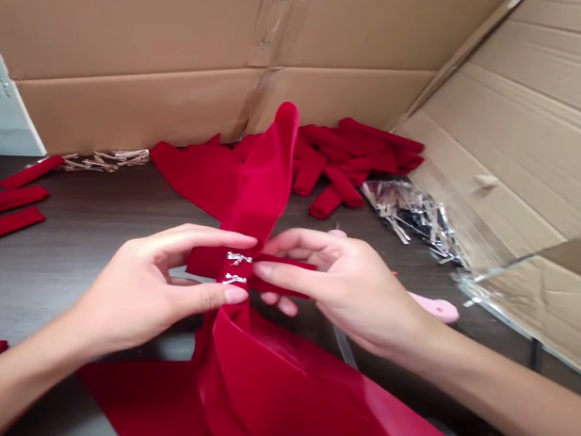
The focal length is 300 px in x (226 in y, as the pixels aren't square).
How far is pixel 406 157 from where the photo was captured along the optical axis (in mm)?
550

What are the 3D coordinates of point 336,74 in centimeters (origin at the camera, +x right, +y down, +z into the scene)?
(6.9, -28.7, 49.5)

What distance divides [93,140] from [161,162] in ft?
0.404

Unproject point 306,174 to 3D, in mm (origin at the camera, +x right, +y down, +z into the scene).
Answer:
(22, -86, 497)

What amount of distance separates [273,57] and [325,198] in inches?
10.67

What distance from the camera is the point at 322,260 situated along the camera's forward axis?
27.0cm

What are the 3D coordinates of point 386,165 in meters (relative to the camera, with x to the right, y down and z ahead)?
(0.132, -0.107, 0.542)

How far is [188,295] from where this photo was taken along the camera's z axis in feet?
0.618

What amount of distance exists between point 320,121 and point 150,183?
0.326 m

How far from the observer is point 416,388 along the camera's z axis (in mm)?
313

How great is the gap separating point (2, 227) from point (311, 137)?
491 millimetres

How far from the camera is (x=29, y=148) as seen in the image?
1.195 ft

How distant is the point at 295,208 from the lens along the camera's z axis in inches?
17.81

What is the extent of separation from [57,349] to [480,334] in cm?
35.9

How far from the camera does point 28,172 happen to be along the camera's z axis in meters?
0.339

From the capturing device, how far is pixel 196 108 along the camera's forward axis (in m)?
0.428

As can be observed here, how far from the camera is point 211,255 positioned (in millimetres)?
227
